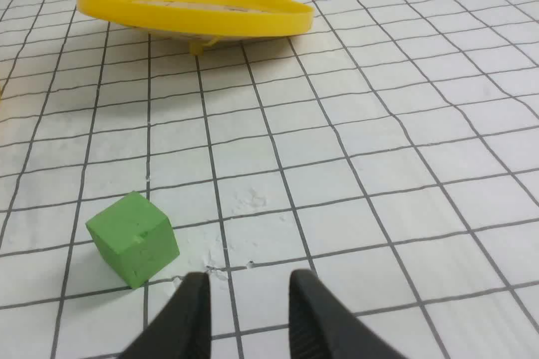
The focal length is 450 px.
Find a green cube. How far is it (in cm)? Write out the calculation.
Pixel: (130, 228)
Edge pixels: (111, 206), (159, 270)
Size in pixels = sqrt((159 - 111)^2 + (270 - 206)^2) = 80 px
Physical size: about 4.7 cm
Depth = focal length * physical size / size in pixels = 450 * 4.7 / 80 = 26.4 cm
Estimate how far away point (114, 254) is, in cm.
24.3
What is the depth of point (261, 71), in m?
0.431
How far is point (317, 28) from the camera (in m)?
0.484
